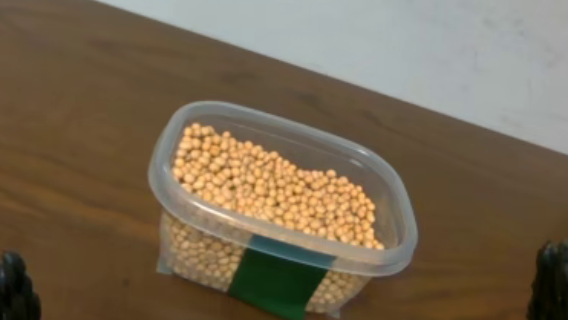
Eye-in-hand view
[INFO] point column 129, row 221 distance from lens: 32.4 centimeters.
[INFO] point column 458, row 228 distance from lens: 43.9 centimeters.
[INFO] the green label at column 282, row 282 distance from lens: 28.2 centimeters.
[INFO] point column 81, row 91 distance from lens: 42.5 centimeters.
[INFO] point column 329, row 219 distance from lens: 30.4 centimeters.
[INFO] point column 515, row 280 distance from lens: 40.3 centimeters.
